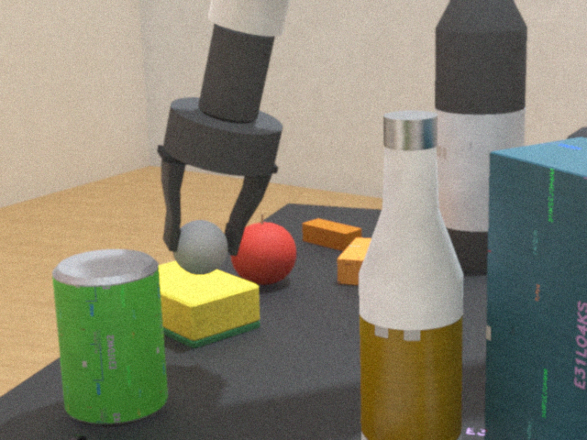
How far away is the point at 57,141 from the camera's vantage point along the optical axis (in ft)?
17.19

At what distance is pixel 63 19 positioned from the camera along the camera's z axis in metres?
5.17

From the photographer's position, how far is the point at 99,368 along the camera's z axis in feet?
2.42

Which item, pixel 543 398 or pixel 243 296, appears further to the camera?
pixel 243 296

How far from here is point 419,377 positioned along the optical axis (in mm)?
610

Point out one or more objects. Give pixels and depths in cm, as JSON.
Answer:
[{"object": "sponge", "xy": [206, 305], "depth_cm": 88.8}, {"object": "bottle", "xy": [411, 297], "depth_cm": 59.7}]

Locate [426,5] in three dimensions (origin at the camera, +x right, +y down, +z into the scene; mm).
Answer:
(568, -916, 4597)

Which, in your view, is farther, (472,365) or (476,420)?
(472,365)

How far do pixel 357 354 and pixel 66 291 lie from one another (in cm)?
25.3

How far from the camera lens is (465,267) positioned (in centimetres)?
106.6

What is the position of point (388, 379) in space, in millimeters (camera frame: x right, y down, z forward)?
(54, 91, 615)

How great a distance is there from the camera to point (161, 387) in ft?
2.53

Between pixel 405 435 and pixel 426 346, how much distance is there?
0.06m

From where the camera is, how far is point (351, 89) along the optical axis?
492.2 centimetres

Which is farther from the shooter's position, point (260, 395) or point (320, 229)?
point (320, 229)

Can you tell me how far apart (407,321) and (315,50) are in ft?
14.65

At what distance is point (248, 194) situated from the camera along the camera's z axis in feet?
2.71

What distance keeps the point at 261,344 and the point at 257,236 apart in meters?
0.15
